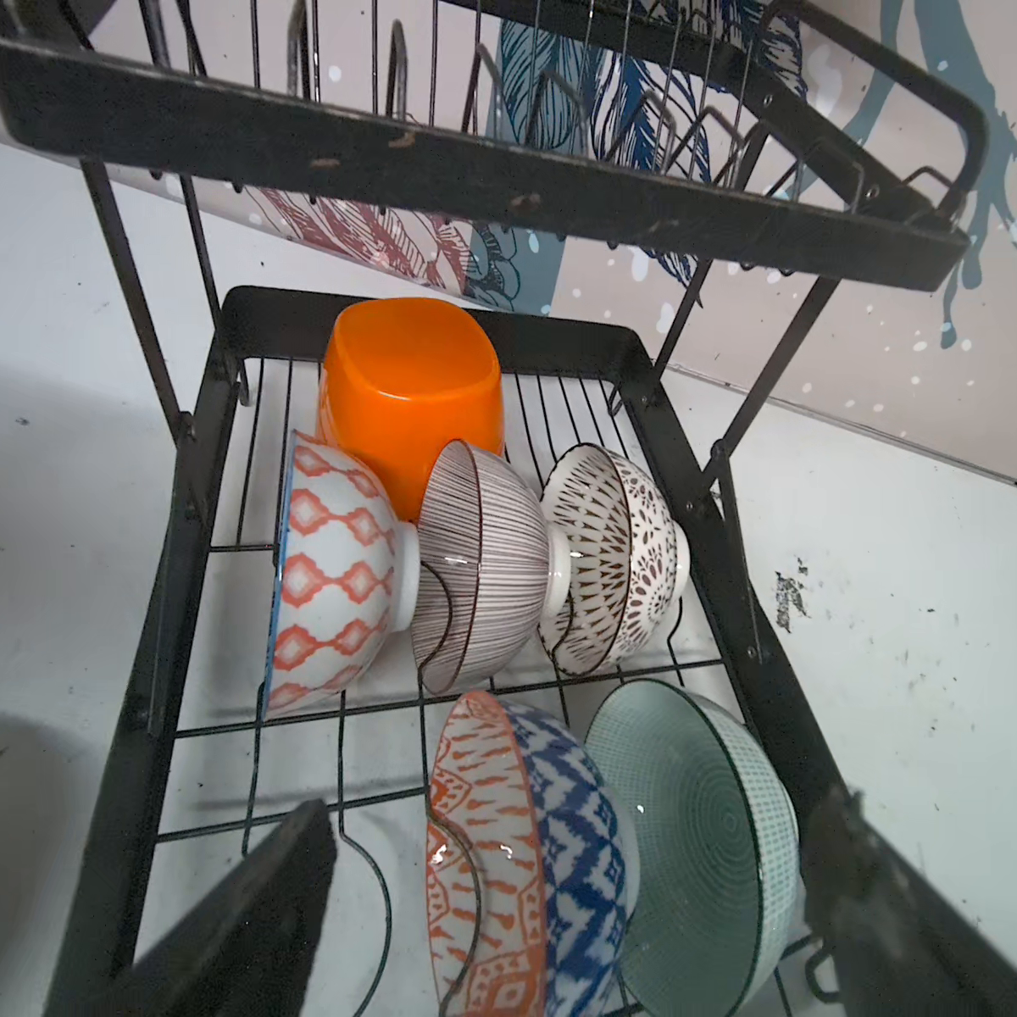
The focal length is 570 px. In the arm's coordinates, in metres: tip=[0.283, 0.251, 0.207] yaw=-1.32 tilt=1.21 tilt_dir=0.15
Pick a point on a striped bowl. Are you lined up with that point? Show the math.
Striped bowl: at (486, 564)
Spot straight below the gripper: (449, 957)
Offset right in the picture ~ -0.010 m (measured parallel to the ground, though from here the point appears right of the landing spot)
Offset up in the picture ~ 0.109 m
Picture right, in the arm's axes = (cos(yaw), sin(yaw)) = (cos(-1.32), sin(-1.32)) = (0.248, -0.969)
Picture up, in the arm's axes = (-sin(yaw), cos(yaw)) = (0.969, 0.248)
Move = offset right * picture right + offset up * picture up = -0.010 * (0.248, -0.969) + 0.109 * (0.969, 0.248) = (0.103, 0.037) m
Goal = tip + move = (0.283, 0.251) + (0.103, 0.037) = (0.386, 0.288) m
Distance to move = sqrt(0.103**2 + 0.037**2) = 0.109 m
Lined up (within 0.02 m)? 0.109 >= 0.02, so no
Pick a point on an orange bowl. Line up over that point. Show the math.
Orange bowl: at (411, 397)
Spot straight below the gripper: (449, 957)
Offset right in the picture ~ -0.056 m
Offset up in the picture ~ 0.204 m
Picture right, in the arm's axes = (cos(yaw), sin(yaw)) = (cos(-1.32), sin(-1.32)) = (0.248, -0.969)
Picture up, in the arm's axes = (-sin(yaw), cos(yaw)) = (0.969, 0.248)
Move = offset right * picture right + offset up * picture up = -0.056 * (0.248, -0.969) + 0.204 * (0.969, 0.248) = (0.184, 0.105) m
Goal = tip + move = (0.283, 0.251) + (0.184, 0.105) = (0.467, 0.356) m
Distance to move = sqrt(0.184**2 + 0.105**2) = 0.212 m
Lined up before moving (within 0.02 m)? 0.212 >= 0.02, so no
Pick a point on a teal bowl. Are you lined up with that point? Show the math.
Teal bowl: at (697, 836)
Spot straight below the gripper: (449, 957)
Offset right in the picture ~ 0.087 m
Offset up in the picture ~ 0.032 m
Picture right, in the arm's axes = (cos(yaw), sin(yaw)) = (cos(-1.32), sin(-1.32)) = (0.248, -0.969)
Picture up, in the arm's axes = (-sin(yaw), cos(yaw)) = (0.969, 0.248)
Move = offset right * picture right + offset up * picture up = 0.087 * (0.248, -0.969) + 0.032 * (0.969, 0.248) = (0.053, -0.076) m
Goal = tip + move = (0.283, 0.251) + (0.053, -0.076) = (0.336, 0.175) m
Distance to move = sqrt(0.053**2 + (-0.076)**2) = 0.093 m
Lined up (within 0.02 m)? 0.093 >= 0.02, so no
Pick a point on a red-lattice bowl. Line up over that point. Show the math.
Red-lattice bowl: at (337, 581)
Spot straight below the gripper: (449, 957)
Offset right in the picture ~ -0.064 m
Offset up in the picture ~ 0.097 m
Picture right, in the arm's axes = (cos(yaw), sin(yaw)) = (cos(-1.32), sin(-1.32)) = (0.248, -0.969)
Picture up, in the arm's axes = (-sin(yaw), cos(yaw)) = (0.969, 0.248)
Move = offset right * picture right + offset up * picture up = -0.064 * (0.248, -0.969) + 0.097 * (0.969, 0.248) = (0.078, 0.086) m
Goal = tip + move = (0.283, 0.251) + (0.078, 0.086) = (0.361, 0.337) m
Distance to move = sqrt(0.078**2 + 0.086**2) = 0.116 m
Lined up before moving (within 0.02 m)? 0.116 >= 0.02, so no
